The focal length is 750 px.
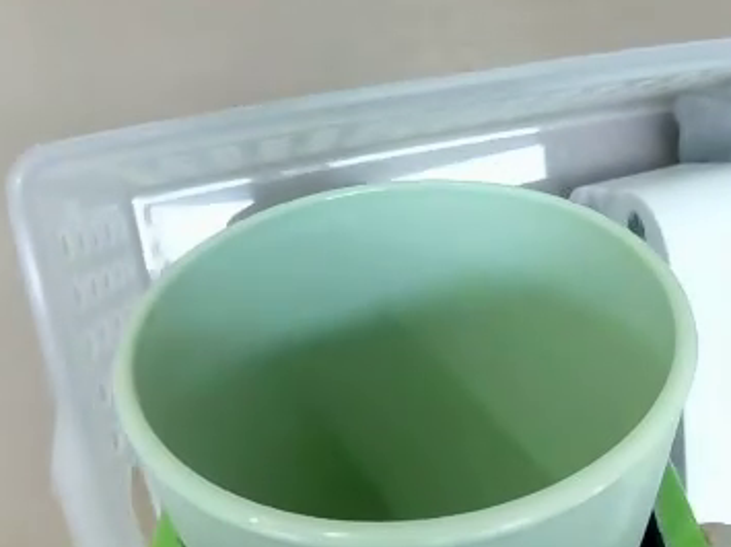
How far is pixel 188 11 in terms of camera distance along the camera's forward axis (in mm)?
224

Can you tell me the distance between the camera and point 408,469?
0.15 metres

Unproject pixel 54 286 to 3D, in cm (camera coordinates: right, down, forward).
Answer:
(-7.0, 0.3, 15.9)

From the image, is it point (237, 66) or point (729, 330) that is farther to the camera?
point (237, 66)

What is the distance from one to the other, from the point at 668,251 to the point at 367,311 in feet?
0.30

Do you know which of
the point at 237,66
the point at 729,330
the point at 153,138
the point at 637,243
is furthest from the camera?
the point at 237,66

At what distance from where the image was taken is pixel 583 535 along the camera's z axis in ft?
0.26

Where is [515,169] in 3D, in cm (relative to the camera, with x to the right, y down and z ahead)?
(5.0, -3.4, 24.4)

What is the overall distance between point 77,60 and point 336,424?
15.3 centimetres

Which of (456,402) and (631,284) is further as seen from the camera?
(456,402)

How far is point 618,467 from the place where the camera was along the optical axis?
7.7cm

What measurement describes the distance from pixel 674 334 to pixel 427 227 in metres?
0.05

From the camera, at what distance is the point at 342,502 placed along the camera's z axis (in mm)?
149

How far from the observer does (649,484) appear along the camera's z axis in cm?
8.7

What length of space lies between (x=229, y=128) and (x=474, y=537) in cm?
11.2

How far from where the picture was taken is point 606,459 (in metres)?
0.08

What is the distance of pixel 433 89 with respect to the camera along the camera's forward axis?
163 millimetres

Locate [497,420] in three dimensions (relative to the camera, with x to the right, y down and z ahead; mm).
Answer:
(25, 28, 139)

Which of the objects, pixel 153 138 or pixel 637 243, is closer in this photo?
pixel 637 243

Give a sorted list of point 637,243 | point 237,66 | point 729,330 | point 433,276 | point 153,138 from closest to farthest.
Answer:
point 637,243 → point 433,276 → point 153,138 → point 729,330 → point 237,66

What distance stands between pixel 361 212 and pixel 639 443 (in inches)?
2.47

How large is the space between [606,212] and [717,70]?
5.1 cm

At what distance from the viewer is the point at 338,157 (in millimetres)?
232
